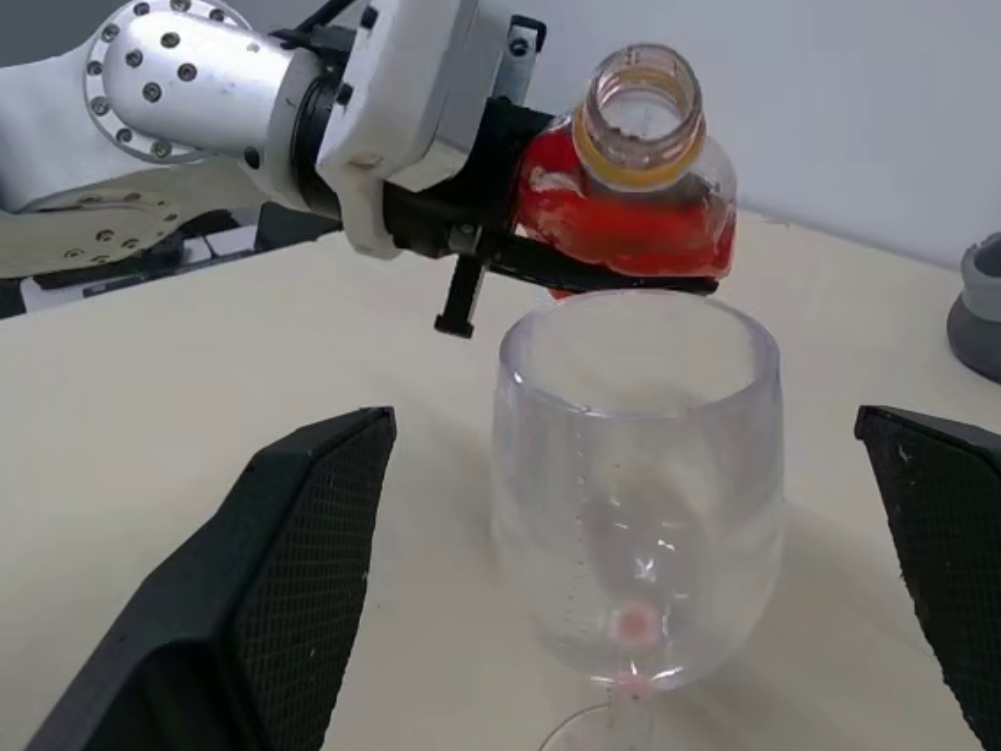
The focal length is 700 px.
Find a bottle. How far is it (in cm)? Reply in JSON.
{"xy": [624, 184], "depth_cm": 18.3}
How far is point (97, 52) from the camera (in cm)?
22.4
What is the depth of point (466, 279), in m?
0.241
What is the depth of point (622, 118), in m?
0.175
